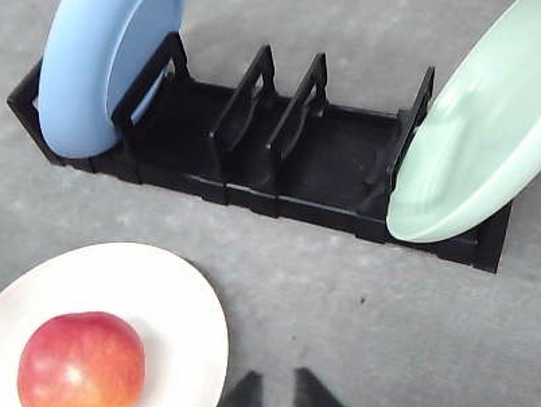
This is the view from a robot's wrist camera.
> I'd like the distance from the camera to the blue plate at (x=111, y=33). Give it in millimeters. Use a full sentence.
The z-distance from the camera to the blue plate at (x=111, y=33) is 423 millimeters.
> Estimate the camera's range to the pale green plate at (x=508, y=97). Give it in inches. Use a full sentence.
The estimated depth of the pale green plate at (x=508, y=97) from the camera is 17.2 inches.
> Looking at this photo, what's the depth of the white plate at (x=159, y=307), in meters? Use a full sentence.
The white plate at (x=159, y=307) appears at a camera distance of 0.453 meters.
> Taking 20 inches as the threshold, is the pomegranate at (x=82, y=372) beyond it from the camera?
no
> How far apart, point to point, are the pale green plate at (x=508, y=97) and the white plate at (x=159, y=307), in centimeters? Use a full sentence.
Measured point to point, the pale green plate at (x=508, y=97) and the white plate at (x=159, y=307) are 29.5 centimeters apart.
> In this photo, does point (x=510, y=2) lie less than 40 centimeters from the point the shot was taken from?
no
